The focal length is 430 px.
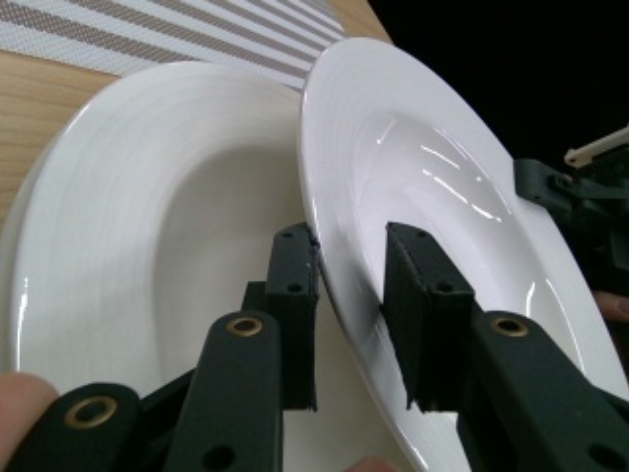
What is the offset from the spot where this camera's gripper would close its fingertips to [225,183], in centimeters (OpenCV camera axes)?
(-4.1, -2.6, 3.8)

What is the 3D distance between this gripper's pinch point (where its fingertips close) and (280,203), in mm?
74

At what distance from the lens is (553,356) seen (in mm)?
61

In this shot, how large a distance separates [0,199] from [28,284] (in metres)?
0.057

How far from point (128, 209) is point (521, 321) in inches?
3.57

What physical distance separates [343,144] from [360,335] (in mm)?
74

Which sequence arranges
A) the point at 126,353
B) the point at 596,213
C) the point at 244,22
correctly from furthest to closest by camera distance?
the point at 244,22, the point at 596,213, the point at 126,353

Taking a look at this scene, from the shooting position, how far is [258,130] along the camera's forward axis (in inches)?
6.39

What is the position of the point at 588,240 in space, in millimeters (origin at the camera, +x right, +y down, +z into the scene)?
(175, 3, 271)

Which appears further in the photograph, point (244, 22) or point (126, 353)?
point (244, 22)

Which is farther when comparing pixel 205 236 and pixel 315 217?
pixel 205 236

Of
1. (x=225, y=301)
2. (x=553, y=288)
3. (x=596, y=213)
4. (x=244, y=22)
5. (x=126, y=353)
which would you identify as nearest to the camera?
(x=126, y=353)

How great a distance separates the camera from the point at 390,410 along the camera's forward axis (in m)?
0.091

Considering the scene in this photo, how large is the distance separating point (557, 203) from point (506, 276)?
0.058m

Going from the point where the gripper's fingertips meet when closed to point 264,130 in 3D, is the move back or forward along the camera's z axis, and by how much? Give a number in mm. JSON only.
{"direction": "forward", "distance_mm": 52}

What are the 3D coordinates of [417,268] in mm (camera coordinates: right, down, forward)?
(20, 6, 83)

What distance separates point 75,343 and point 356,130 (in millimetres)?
120

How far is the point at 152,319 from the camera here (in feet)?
0.337

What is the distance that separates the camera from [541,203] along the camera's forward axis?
23.9 cm

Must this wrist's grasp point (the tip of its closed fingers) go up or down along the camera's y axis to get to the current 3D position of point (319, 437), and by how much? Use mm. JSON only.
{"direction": "down", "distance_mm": 67}

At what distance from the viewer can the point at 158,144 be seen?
0.120 meters

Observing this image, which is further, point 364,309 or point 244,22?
point 244,22

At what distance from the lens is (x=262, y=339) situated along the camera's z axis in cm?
6.6

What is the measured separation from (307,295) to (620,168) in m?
0.292

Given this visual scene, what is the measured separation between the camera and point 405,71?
0.202 m

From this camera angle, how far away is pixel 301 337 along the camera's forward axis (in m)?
0.077

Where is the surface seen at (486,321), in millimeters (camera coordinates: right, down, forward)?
(29, 14, 71)
